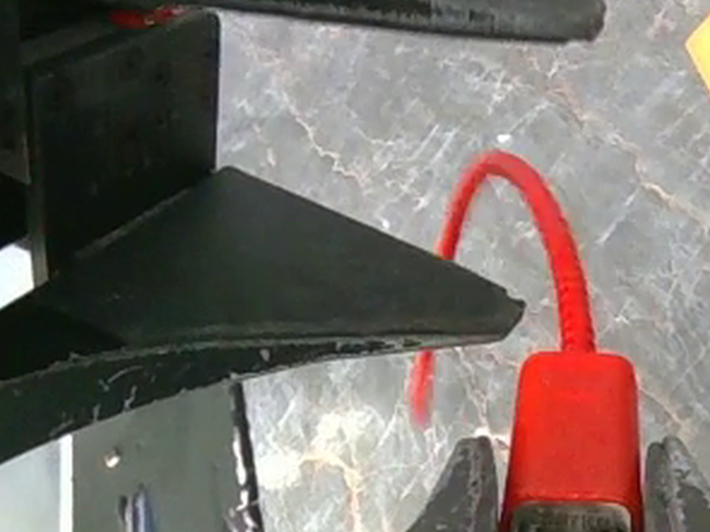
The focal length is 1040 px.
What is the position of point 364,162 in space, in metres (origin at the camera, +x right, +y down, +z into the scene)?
(0.007, -0.045, 0.476)

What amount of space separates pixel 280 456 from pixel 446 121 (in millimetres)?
153

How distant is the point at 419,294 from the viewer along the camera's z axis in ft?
0.708

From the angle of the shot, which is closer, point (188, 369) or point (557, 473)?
point (557, 473)

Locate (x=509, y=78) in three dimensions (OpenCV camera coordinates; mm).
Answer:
(63, -75, 422)

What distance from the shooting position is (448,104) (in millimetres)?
445

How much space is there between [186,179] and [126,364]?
54 millimetres

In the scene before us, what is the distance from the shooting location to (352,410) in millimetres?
405

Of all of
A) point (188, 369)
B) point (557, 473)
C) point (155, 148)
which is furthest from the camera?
point (155, 148)

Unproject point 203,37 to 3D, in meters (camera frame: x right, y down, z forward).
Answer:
(-0.029, -0.046, 0.229)

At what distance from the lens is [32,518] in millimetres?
561

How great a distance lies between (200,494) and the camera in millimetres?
458

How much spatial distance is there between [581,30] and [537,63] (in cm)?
24.5

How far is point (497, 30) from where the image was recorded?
0.168 meters

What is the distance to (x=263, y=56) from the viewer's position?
60.4 centimetres

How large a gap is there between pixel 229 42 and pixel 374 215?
23.5cm

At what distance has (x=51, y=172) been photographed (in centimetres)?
20.5

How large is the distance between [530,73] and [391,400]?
13.9cm

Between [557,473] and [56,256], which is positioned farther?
[56,256]

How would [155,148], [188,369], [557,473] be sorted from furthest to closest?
[155,148], [188,369], [557,473]

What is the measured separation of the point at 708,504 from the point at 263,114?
1.585 ft

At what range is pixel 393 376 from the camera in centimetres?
39.4
